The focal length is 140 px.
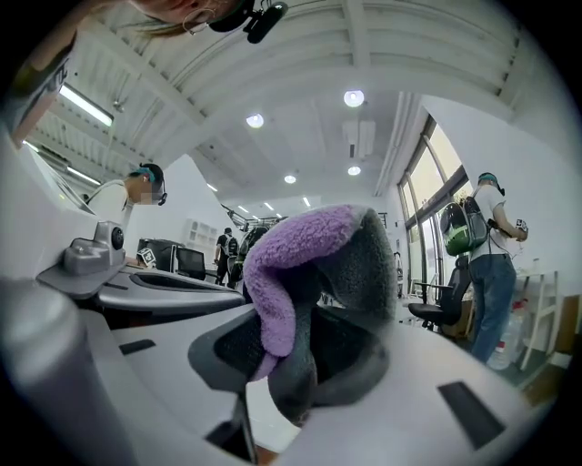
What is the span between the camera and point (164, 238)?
244.6 centimetres

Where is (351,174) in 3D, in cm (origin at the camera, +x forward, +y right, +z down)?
(511.9, 247.4, -250.6)

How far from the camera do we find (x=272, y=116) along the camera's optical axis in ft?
11.010

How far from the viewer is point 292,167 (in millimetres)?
5206

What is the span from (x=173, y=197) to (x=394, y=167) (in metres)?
6.792

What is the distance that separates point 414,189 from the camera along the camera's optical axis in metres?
3.416

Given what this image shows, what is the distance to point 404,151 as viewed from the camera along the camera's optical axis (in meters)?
3.157

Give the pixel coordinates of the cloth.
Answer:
(285, 265)

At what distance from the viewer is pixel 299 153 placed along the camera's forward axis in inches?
182.51

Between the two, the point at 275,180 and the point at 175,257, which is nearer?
the point at 175,257

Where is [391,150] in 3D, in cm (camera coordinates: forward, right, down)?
(334.0, 314.4, -265.5)

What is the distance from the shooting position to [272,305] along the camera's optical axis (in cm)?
7.1

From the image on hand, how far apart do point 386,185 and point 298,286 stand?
643.5 centimetres

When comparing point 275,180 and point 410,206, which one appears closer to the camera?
point 410,206

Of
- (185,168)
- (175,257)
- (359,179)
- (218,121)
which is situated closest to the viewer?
(218,121)

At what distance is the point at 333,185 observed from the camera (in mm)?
5873

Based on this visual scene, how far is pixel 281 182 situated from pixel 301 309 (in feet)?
20.746

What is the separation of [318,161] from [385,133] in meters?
2.541
